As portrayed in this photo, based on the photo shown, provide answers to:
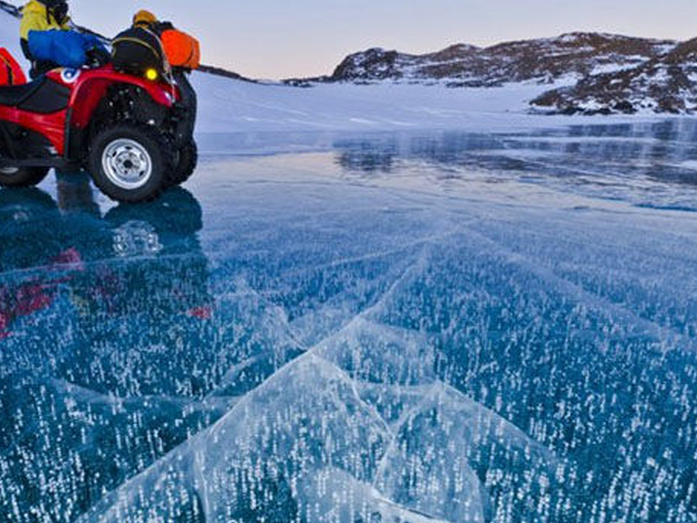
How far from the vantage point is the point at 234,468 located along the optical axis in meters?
1.16

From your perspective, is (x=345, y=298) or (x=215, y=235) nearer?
(x=345, y=298)

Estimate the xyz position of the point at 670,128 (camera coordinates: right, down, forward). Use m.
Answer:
(13.88, -5.72, 22.60)

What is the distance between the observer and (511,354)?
1787 mm

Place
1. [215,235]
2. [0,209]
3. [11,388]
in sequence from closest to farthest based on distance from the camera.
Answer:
[11,388]
[215,235]
[0,209]

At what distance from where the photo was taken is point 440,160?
26.6ft

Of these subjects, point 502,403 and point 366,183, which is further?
point 366,183

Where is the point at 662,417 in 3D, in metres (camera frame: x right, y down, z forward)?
(0.88, 0.44, 1.44)

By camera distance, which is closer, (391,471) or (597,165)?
(391,471)

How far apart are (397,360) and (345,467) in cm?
59

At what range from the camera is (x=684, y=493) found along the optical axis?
3.75 ft

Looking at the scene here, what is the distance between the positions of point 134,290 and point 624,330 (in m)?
2.13

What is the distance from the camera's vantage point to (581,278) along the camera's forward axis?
2.62 m

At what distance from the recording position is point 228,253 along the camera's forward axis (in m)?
2.92

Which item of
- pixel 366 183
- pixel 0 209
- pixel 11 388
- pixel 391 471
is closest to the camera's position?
pixel 391 471

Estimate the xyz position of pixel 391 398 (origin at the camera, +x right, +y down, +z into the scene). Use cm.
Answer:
(13, 42, 150)

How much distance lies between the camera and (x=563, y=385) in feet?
5.22

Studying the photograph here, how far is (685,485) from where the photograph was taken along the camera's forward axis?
1.16m

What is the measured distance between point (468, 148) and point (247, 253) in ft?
28.4

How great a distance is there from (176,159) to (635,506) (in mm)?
4117

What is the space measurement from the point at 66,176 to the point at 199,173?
1.67 m

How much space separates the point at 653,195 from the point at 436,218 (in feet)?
8.21

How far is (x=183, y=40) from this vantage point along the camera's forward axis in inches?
185
